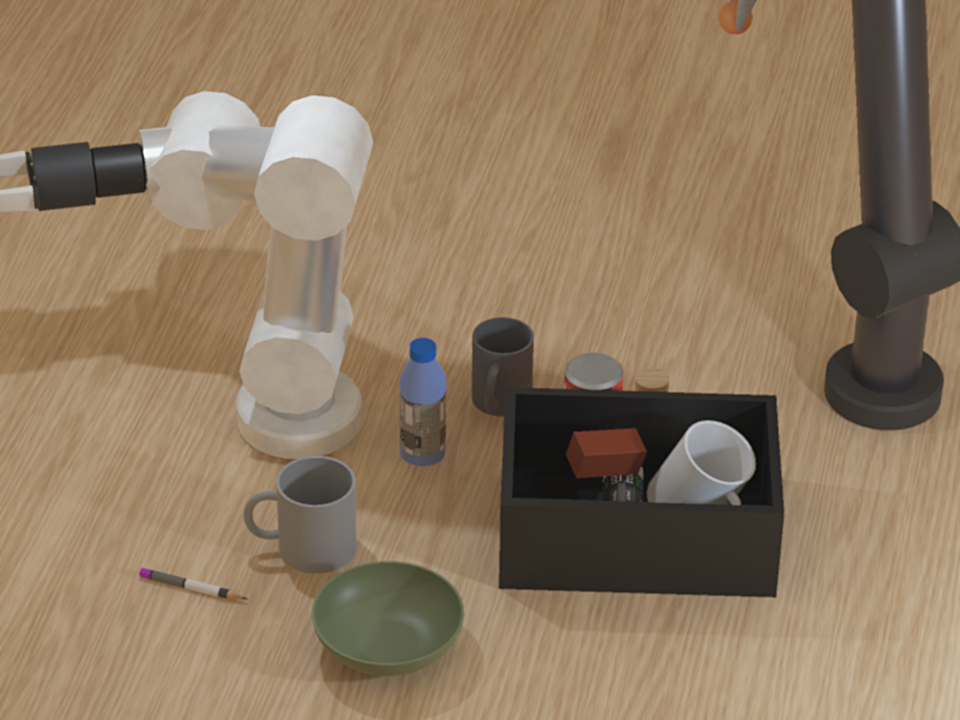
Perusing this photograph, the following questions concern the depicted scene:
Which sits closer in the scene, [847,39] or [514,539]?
[514,539]

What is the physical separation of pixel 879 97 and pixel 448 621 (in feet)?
2.412

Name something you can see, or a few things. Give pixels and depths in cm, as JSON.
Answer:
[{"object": "block", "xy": [606, 453], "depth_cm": 335.5}, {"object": "mug", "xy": [311, 514], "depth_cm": 330.3}]

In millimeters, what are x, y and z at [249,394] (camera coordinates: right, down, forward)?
(-264, 40, 3542)

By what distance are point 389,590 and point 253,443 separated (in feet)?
0.990

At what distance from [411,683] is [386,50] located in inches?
48.23

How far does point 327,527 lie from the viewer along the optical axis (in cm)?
331.7

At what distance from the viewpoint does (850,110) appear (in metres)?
4.084

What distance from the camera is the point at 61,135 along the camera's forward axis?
13.172ft

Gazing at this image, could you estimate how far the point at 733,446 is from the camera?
3381 mm

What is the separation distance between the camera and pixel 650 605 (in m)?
3.322

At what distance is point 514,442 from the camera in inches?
136.06

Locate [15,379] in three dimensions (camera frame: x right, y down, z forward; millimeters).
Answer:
(-543, 23, 3614)

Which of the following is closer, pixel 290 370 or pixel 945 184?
pixel 290 370

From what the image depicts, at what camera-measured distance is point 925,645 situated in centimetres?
327.8

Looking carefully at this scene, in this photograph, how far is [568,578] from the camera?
10.913ft

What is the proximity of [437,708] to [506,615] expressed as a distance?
0.159m
